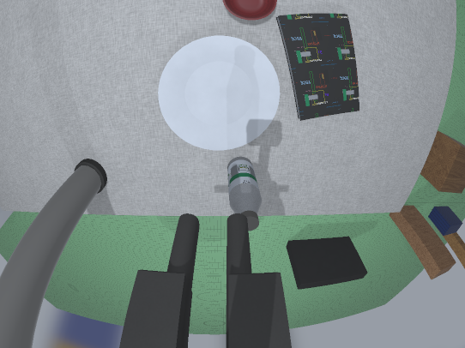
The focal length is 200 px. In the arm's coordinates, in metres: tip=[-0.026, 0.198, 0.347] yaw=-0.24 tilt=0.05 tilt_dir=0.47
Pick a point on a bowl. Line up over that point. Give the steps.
Bowl: pixel (250, 6)
Going straight down, the gripper lands at: (218, 109)
Error right in the image ≈ 0.053 m
Error up in the image ≈ 0.194 m
Image right, in the arm's axes = (cos(yaw), sin(yaw)) = (cos(-0.24), sin(-0.24)) = (0.971, -0.238)
Image up, in the arm's axes = (-sin(yaw), cos(yaw)) = (0.238, 0.971)
Move = error right × image right + error up × image up = 0.053 × (0.971, -0.238) + 0.194 × (0.238, 0.971) = (0.098, 0.176) m
Target = tip + move = (-0.026, 0.198) + (0.098, 0.176) = (0.072, 0.374) m
Distance to move = √(0.098² + 0.176²) = 0.201 m
Lined up before moving (within 0.02 m)? 0.201 ≥ 0.02, so no
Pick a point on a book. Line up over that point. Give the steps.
Book: pixel (321, 63)
Going straight down, the gripper lands at: (218, 109)
Error right in the image ≈ 0.182 m
Error up in the image ≈ 0.100 m
Image right, in the arm's axes = (cos(yaw), sin(yaw)) = (cos(-0.24), sin(-0.24)) = (0.971, -0.238)
Image up, in the arm's axes = (-sin(yaw), cos(yaw)) = (0.238, 0.971)
Move = error right × image right + error up × image up = 0.182 × (0.971, -0.238) + 0.100 × (0.238, 0.971) = (0.201, 0.054) m
Target = tip + move = (-0.026, 0.198) + (0.201, 0.054) = (0.175, 0.252) m
Distance to move = √(0.201² + 0.054²) = 0.208 m
Lined up before moving (within 0.02 m)? 0.208 ≥ 0.02, so no
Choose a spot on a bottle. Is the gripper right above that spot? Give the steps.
Bottle: pixel (244, 190)
Going straight down, the gripper lands at: (218, 109)
Error right in the image ≈ 0.038 m
Error up in the image ≈ -0.102 m
Image right, in the arm's axes = (cos(yaw), sin(yaw)) = (cos(-0.24), sin(-0.24)) = (0.971, -0.238)
Image up, in the arm's axes = (-sin(yaw), cos(yaw)) = (0.238, 0.971)
Move = error right × image right + error up × image up = 0.038 × (0.971, -0.238) + (-0.102) × (0.238, 0.971) = (0.013, -0.108) m
Target = tip + move = (-0.026, 0.198) + (0.013, -0.108) = (-0.013, 0.090) m
Distance to move = √(0.013² + (-0.108)²) = 0.109 m
Lined up (within 0.02 m)? 0.109 ≥ 0.02, so no
